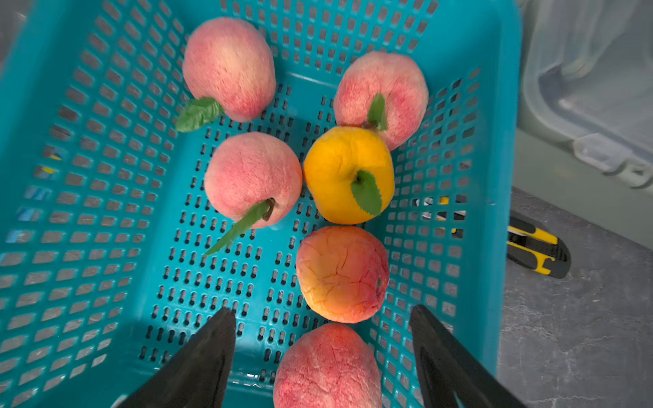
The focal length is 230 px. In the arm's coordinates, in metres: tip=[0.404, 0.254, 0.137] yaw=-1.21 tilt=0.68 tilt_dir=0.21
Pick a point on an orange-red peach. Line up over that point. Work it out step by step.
Orange-red peach: pixel (341, 273)
Going straight down, the gripper lands at: (311, 296)
Offset right in the picture ≈ 0.020 m
Offset up in the picture ≈ 0.015 m
Picture right, in the arm's axes = (cos(yaw), sin(yaw)) = (cos(-1.21), sin(-1.21)) = (0.353, -0.936)
Picture up, in the arm's axes = (-sin(yaw), cos(yaw)) = (0.936, 0.353)
Move = offset right · picture right + offset up · picture up = 0.020 · (0.353, -0.936) + 0.015 · (0.936, 0.353) = (0.021, -0.013) m
New position = tip + move = (0.404, 0.254) + (0.021, -0.013) = (0.425, 0.241) m
Distance to move = √(0.021² + (-0.013)²) = 0.025 m
Lined up to begin with (within 0.02 m)? 0.025 ≥ 0.02, so no
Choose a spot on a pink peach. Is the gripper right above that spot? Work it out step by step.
Pink peach: pixel (326, 368)
Going straight down, the gripper lands at: (311, 296)
Offset right in the picture ≈ 0.010 m
Offset up in the picture ≈ -0.040 m
Picture right, in the arm's axes = (cos(yaw), sin(yaw)) = (cos(-1.21), sin(-1.21)) = (0.353, -0.936)
Picture up, in the arm's axes = (-sin(yaw), cos(yaw)) = (0.936, 0.353)
Move = offset right · picture right + offset up · picture up = 0.010 · (0.353, -0.936) + (-0.040) · (0.936, 0.353) = (-0.034, -0.023) m
New position = tip + move = (0.404, 0.254) + (-0.034, -0.023) = (0.370, 0.231) m
Distance to move = √((-0.034)² + (-0.023)²) = 0.041 m
Lined up (within 0.02 m)? 0.041 ≥ 0.02, so no
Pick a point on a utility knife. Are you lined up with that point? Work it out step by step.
Utility knife: pixel (537, 247)
Going straight down, the gripper lands at: (311, 296)
Offset right in the picture ≈ 0.228 m
Offset up in the picture ≈ 0.033 m
Picture right, in the arm's axes = (cos(yaw), sin(yaw)) = (cos(-1.21), sin(-1.21)) = (0.353, -0.936)
Picture up, in the arm's axes = (-sin(yaw), cos(yaw)) = (0.936, 0.353)
Move = offset right · picture right + offset up · picture up = 0.228 · (0.353, -0.936) + 0.033 · (0.936, 0.353) = (0.111, -0.202) m
New position = tip + move = (0.404, 0.254) + (0.111, -0.202) = (0.515, 0.052) m
Distance to move = √(0.111² + (-0.202)²) = 0.230 m
Lined up (within 0.02 m)? 0.230 ≥ 0.02, so no
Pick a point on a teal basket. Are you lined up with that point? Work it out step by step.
Teal basket: pixel (87, 176)
Going straight down, the gripper lands at: (311, 296)
Offset right in the picture ≈ -0.141 m
Offset up in the picture ≈ 0.069 m
Picture right, in the arm's axes = (cos(yaw), sin(yaw)) = (cos(-1.21), sin(-1.21)) = (0.353, -0.936)
Picture up, in the arm's axes = (-sin(yaw), cos(yaw)) = (0.936, 0.353)
Move = offset right · picture right + offset up · picture up = -0.141 · (0.353, -0.936) + 0.069 · (0.936, 0.353) = (0.015, 0.156) m
New position = tip + move = (0.404, 0.254) + (0.015, 0.156) = (0.419, 0.410) m
Distance to move = √(0.015² + 0.156²) = 0.157 m
Lined up (within 0.02 m)? 0.157 ≥ 0.02, so no
